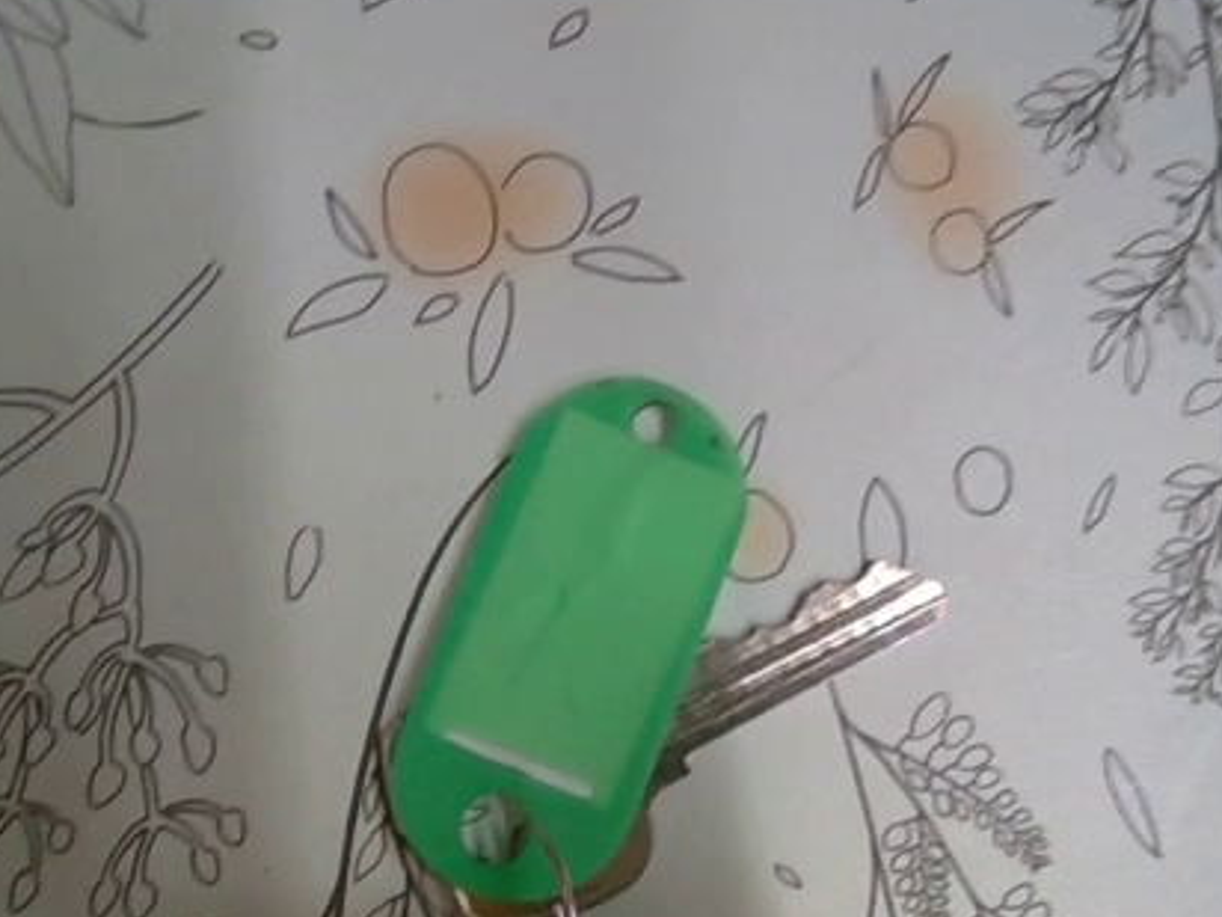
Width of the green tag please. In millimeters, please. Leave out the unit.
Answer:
22
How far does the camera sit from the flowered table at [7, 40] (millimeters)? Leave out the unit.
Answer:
109
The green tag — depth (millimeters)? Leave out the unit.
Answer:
104
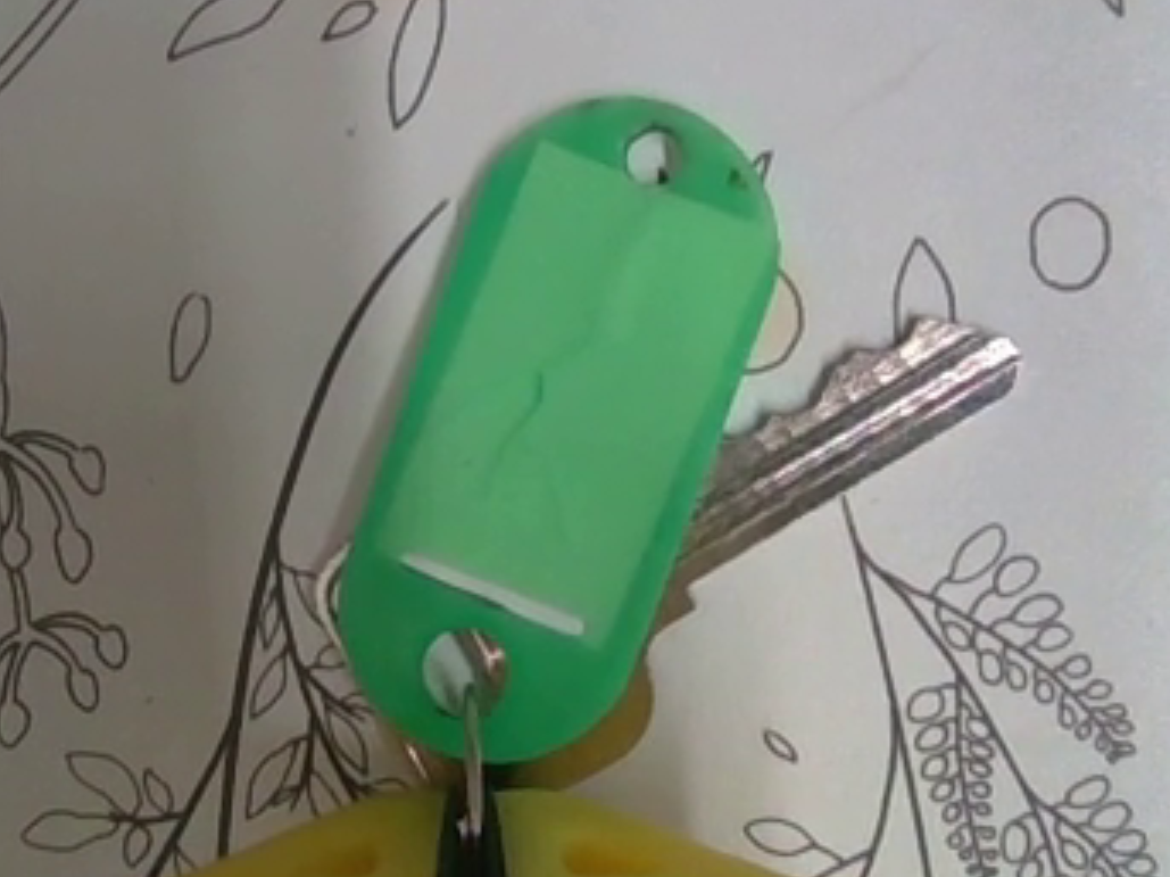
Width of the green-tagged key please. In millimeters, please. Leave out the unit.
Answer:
22
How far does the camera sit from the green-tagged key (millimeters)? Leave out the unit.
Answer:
94
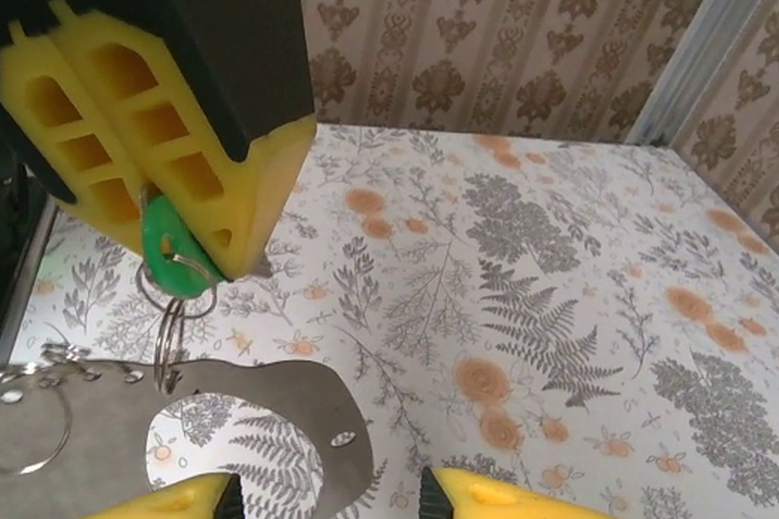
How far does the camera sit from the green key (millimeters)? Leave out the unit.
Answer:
118
